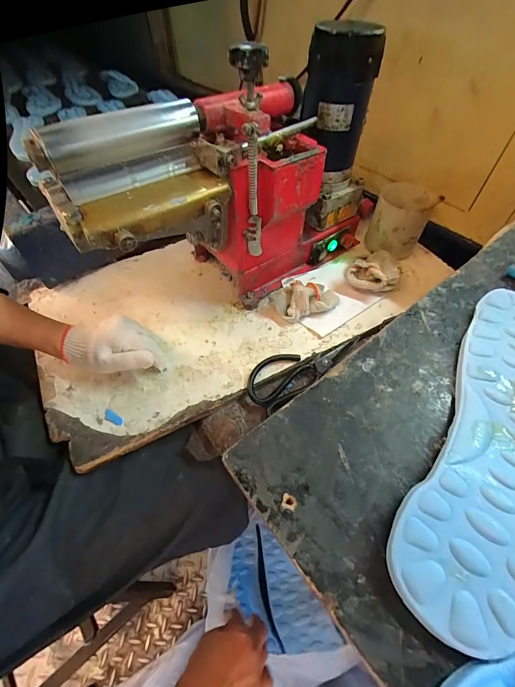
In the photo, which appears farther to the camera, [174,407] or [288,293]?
[288,293]

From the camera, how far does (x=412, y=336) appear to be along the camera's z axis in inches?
9.51

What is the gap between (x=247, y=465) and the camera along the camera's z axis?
0.619 feet

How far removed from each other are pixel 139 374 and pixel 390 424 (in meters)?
0.337

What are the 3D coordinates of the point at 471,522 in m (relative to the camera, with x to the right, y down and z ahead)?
(0.104, 0.087, 0.149)

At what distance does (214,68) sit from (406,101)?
440mm

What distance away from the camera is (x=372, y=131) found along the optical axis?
54.1cm

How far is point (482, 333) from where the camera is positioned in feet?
0.744

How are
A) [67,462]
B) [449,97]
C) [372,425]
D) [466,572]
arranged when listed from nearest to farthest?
1. [466,572]
2. [372,425]
3. [67,462]
4. [449,97]

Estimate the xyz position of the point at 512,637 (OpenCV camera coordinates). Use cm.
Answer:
(10.7, 12.3, 12.8)

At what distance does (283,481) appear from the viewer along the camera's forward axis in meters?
0.182

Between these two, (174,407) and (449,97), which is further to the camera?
(449,97)

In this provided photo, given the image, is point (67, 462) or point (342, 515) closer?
point (342, 515)

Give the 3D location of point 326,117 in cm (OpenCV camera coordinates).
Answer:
(9.4, -30.8, 41.6)

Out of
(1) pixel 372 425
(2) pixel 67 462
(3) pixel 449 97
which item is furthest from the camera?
(3) pixel 449 97

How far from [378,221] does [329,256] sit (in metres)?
0.099

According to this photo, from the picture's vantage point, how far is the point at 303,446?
0.633 ft

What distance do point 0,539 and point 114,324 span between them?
10.02 inches

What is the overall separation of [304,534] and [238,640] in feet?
0.944

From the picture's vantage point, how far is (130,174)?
12.37 inches

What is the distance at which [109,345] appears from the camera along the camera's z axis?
1.262 ft

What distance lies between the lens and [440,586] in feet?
0.450

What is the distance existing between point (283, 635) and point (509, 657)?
16.77 inches
